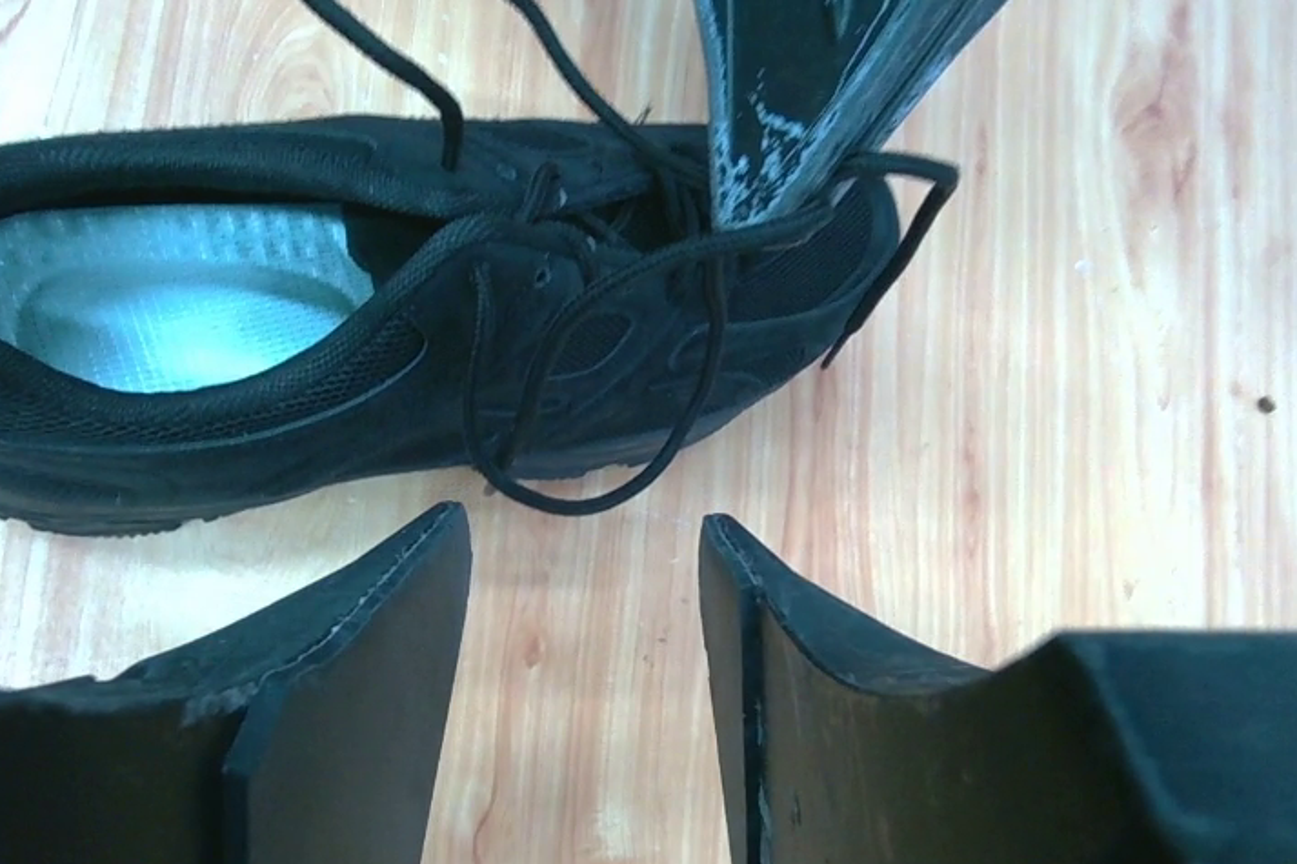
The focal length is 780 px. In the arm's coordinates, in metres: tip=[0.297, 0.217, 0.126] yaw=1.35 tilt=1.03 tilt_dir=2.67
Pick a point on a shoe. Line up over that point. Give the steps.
Shoe: at (193, 322)
Where the gripper would land: (467, 522)
Error right in the image ≈ -0.076 m
Error up in the image ≈ 0.048 m
Image right, in the arm's axes = (cos(yaw), sin(yaw)) = (cos(1.35), sin(1.35)) = (0.219, 0.976)
Image up, in the arm's axes = (-sin(yaw), cos(yaw)) = (-0.976, 0.219)
Move = error right * image right + error up * image up = -0.076 * (0.219, 0.976) + 0.048 * (-0.976, 0.219) = (-0.063, -0.064) m
Goal = tip + move = (0.297, 0.217) + (-0.063, -0.064) = (0.234, 0.153) m
Length of the move = sqrt((-0.063)^2 + (-0.064)^2) = 0.090 m
Lined up to begin with (within 0.02 m)? 0.090 >= 0.02, so no
